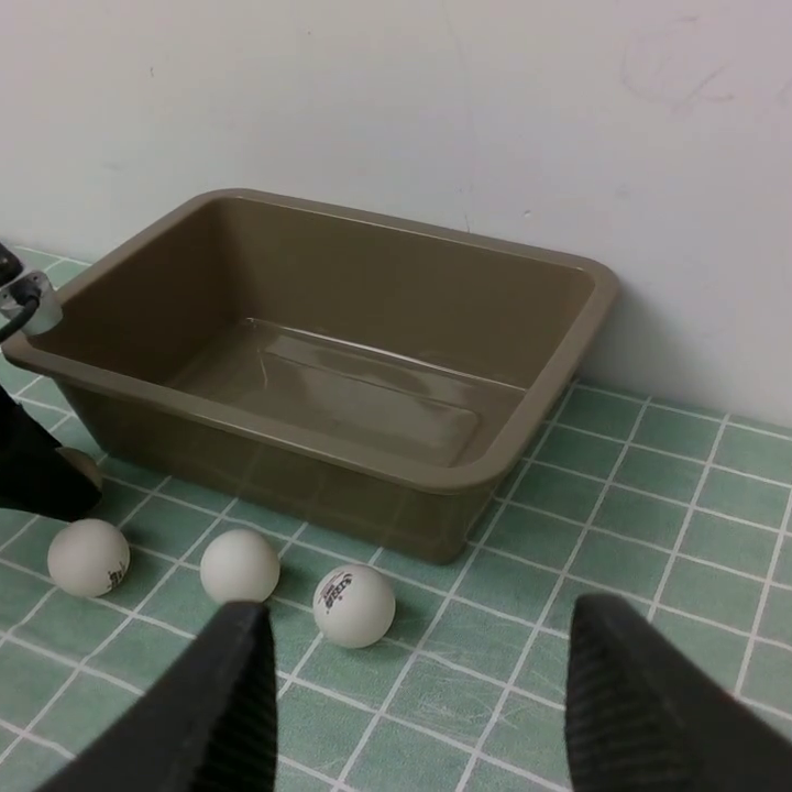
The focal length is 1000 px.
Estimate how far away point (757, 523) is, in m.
0.558
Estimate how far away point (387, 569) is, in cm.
54.2
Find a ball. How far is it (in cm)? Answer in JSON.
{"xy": [353, 601], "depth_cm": 47.8}
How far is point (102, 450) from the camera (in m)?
0.636
